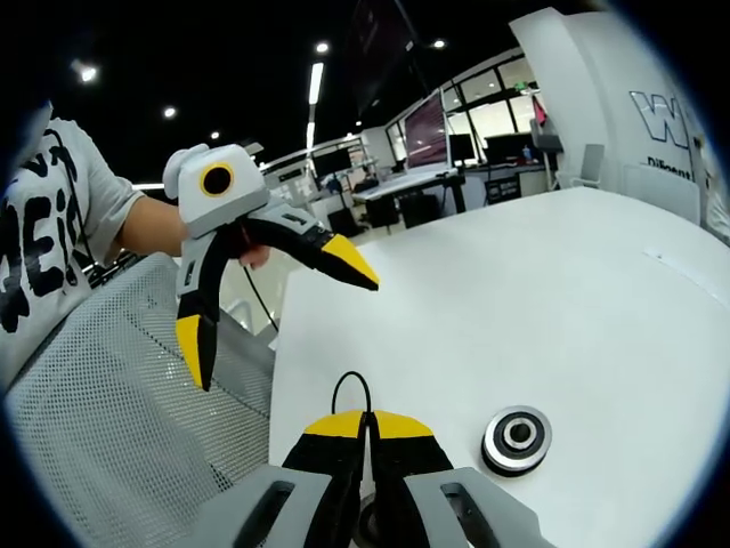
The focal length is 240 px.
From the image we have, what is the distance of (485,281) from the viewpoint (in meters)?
0.267

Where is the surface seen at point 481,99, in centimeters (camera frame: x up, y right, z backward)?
(271.9, 162.6, -237.1)

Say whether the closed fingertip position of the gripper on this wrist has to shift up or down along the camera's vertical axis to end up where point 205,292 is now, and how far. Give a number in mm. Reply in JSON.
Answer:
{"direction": "up", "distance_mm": 60}

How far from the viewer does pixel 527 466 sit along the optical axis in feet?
0.256

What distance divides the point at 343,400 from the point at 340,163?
10.379ft

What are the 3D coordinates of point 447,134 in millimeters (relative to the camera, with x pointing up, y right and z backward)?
(383, 195, -481)

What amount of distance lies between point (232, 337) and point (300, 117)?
4140 millimetres

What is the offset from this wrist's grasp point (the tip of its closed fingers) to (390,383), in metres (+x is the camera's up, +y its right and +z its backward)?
(-0.012, 0.014, -0.059)

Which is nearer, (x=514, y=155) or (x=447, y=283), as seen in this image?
(x=447, y=283)

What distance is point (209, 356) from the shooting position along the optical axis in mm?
117

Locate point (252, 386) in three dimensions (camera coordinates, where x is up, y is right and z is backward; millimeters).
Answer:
(-98, -118, -216)

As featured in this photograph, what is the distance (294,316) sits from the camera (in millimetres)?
331

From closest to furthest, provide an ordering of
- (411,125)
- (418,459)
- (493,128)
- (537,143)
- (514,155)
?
1. (418,459)
2. (411,125)
3. (537,143)
4. (514,155)
5. (493,128)

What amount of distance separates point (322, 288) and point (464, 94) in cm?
400.8

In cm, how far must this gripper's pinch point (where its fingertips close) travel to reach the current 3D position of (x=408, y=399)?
5.2

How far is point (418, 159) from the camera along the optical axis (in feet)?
2.243

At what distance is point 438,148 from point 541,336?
1.827 ft

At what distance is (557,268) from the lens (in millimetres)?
237

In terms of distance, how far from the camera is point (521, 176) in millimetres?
1517

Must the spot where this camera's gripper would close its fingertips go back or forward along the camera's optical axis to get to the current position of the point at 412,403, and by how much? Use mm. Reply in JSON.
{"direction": "forward", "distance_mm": 36}

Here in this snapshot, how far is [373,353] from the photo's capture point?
0.221 meters

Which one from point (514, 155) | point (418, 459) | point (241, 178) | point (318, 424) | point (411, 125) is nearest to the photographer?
point (418, 459)

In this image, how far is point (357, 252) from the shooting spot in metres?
0.163

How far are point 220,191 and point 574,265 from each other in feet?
1.284

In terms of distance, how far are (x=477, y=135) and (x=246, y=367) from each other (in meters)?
3.873

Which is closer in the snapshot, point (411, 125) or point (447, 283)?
point (447, 283)

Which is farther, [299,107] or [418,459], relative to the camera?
[299,107]
